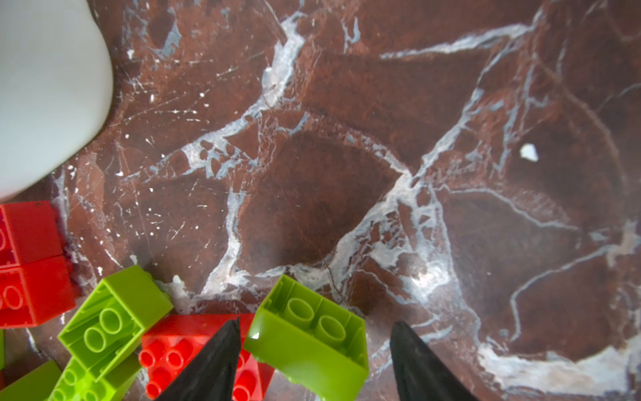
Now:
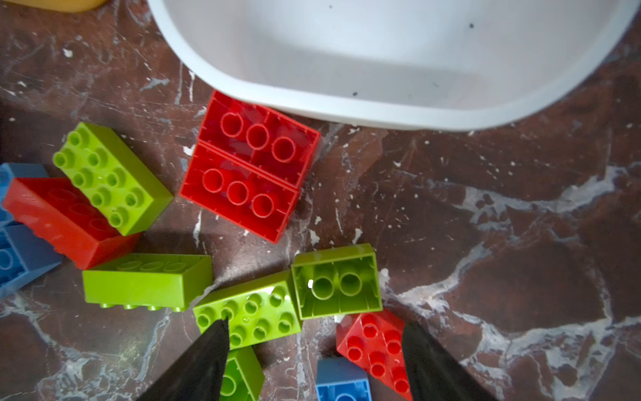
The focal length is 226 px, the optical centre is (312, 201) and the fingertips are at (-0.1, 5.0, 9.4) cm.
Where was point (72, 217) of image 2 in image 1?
out of view
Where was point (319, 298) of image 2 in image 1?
[98, 352]
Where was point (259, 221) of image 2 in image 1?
[25, 311]
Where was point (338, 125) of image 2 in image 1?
[60, 177]
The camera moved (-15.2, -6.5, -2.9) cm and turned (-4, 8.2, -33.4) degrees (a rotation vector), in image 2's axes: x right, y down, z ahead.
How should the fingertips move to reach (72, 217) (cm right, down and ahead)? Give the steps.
Match in image 1: out of view, so can't triangulate
Depth by eye ≈ 13.5 cm
Right of the camera = (x - centre x) * depth / focal length = (72 - 312) * 13.5 / 226 = -14.3 cm
Down from the camera = (y - centre y) * depth / focal length = (217 - 201) * 13.5 / 226 = 1.0 cm
From the fingertips = (right, down, depth) - fingertips = (-14.3, 1.0, 13.5) - (-0.1, 5.0, 9.4) = (-14.2, -4.0, 4.1) cm
Between the fingers? no
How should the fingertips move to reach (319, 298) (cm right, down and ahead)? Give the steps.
Match in image 1: (98, 352)
Lens distortion: small
Corrected for the turn = (98, 352) rotated by (4, -8.2, 33.4) degrees = (-21, 184)
Disparity in x = -21 - 319 = -340 px
Pixels from centre = -21 - 312 = -333 px
Depth = (focal length * move right - pixels from centre * move ahead) / disparity = (226 * (-15.2) - (-333) * (-2.9)) / (-340) = (-3435.2 - 965.7) / (-340) = -4400.9 / (-340) = 12.9 cm
Right of the camera ≈ 0.4 cm
Down from the camera ≈ 5.2 cm
From the fingertips = (right, down, depth) - fingertips = (0.4, 5.2, 12.9) - (-0.1, 5.0, 9.4) = (0.5, 0.2, 3.5) cm
Between the fingers? no
